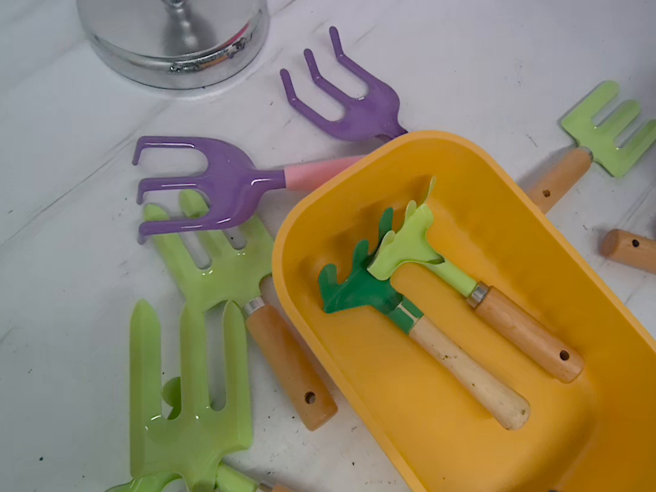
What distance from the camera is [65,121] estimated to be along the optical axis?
0.323 m

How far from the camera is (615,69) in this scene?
38.2 cm

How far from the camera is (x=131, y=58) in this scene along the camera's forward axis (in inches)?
12.99

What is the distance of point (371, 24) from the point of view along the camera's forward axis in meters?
0.378

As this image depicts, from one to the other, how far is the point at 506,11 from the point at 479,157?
221mm

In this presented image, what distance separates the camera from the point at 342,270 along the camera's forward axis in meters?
0.288

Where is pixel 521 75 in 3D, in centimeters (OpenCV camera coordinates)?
(17.8, -14.4, 37.0)

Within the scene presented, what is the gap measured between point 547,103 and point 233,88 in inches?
10.73

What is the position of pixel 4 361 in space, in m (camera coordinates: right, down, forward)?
(-0.197, 0.068, 0.259)

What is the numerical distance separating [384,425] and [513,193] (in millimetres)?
164

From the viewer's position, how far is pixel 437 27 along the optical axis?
1.256 feet

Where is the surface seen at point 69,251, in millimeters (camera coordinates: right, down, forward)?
(-172, 5, 287)

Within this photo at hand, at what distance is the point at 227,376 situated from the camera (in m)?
0.252

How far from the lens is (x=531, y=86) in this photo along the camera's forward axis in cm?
36.6

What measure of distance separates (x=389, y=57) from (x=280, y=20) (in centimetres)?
9.9

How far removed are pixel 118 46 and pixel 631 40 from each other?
0.466m

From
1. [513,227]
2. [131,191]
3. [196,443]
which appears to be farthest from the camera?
[131,191]

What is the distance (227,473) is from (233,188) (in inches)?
6.73

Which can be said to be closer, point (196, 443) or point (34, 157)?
point (196, 443)

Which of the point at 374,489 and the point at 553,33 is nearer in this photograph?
the point at 374,489

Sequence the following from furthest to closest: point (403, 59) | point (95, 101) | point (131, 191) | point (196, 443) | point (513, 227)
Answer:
point (403, 59) > point (95, 101) > point (131, 191) > point (513, 227) > point (196, 443)

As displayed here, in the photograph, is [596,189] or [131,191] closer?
[131,191]

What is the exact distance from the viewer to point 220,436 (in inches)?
9.30
